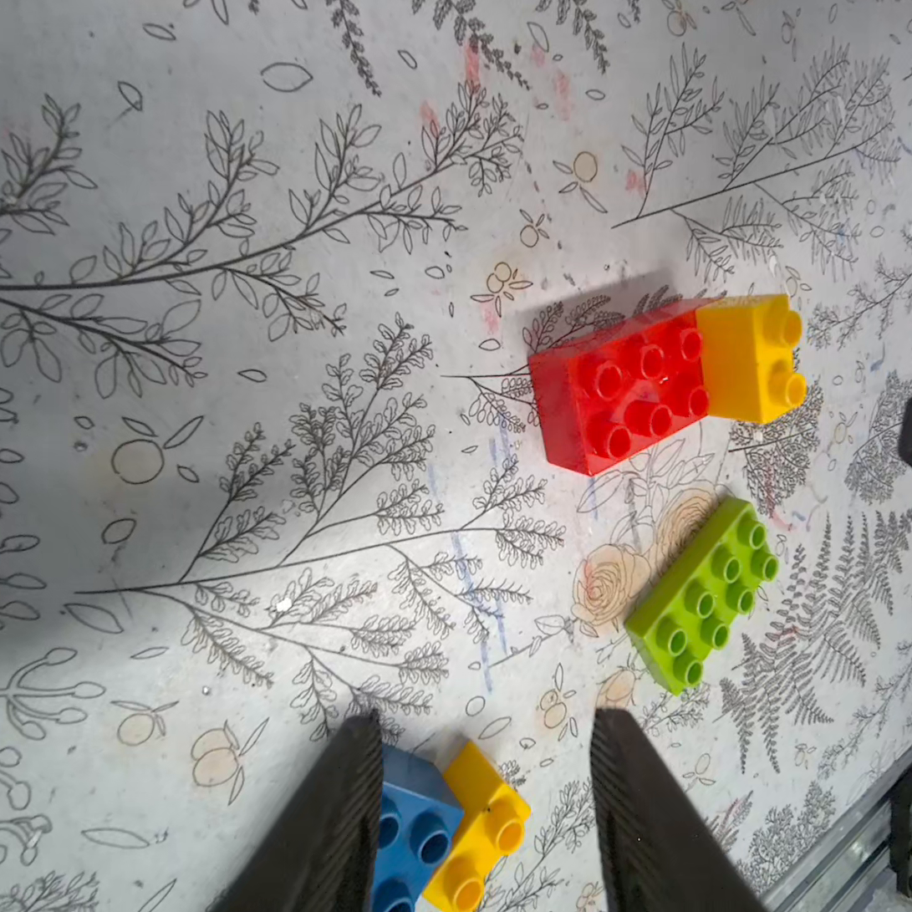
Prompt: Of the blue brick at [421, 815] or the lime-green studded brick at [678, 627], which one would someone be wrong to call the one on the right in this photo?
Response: the blue brick

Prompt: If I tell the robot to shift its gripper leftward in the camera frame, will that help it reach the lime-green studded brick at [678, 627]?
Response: no

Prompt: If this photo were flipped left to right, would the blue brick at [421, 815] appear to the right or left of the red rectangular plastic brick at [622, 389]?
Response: right

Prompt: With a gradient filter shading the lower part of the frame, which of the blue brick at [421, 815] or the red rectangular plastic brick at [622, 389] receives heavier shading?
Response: the blue brick

